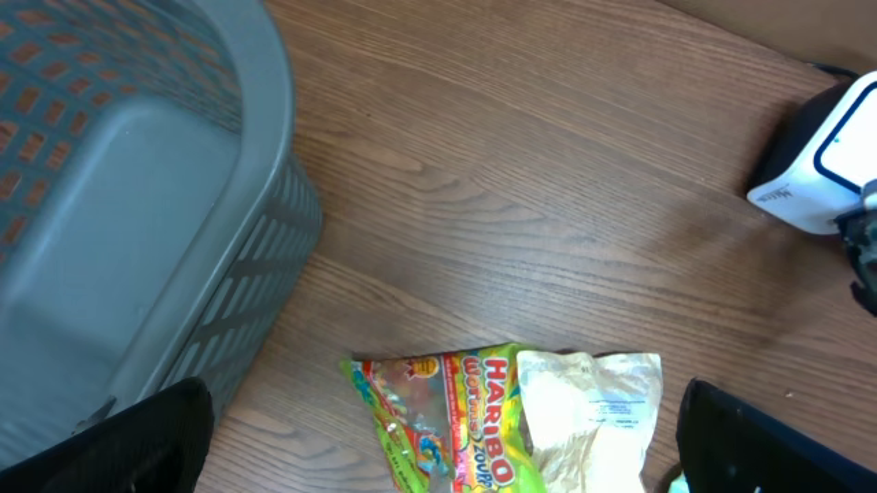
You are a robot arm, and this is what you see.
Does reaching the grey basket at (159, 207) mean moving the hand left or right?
The grey basket at (159, 207)? left.
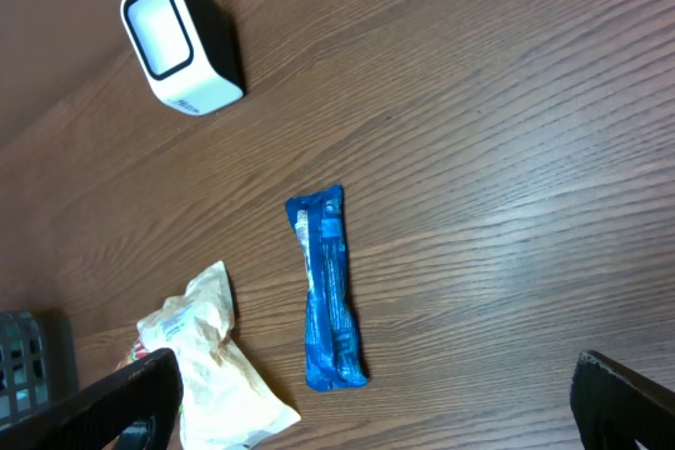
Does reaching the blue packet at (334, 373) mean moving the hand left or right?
The blue packet at (334, 373)? left.
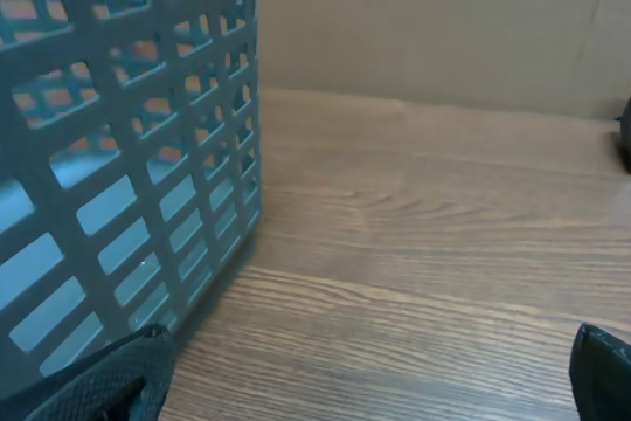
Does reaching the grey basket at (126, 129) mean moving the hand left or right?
The grey basket at (126, 129)? left.
